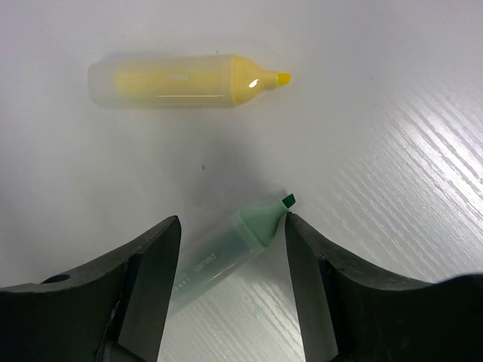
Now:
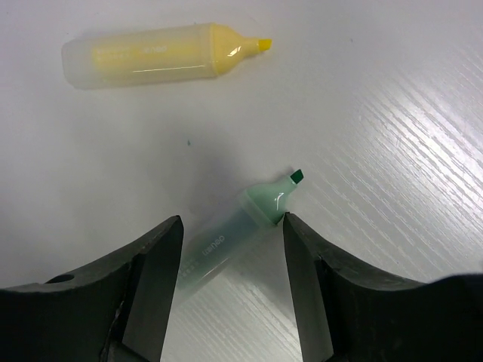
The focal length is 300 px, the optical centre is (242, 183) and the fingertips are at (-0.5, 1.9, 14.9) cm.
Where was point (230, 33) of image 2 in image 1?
[251, 65]
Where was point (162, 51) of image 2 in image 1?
[183, 79]
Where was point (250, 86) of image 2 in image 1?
[266, 115]
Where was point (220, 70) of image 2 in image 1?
[238, 100]
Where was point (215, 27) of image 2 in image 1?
[236, 59]
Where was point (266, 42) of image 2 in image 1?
[285, 76]
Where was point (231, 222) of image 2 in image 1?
[223, 241]
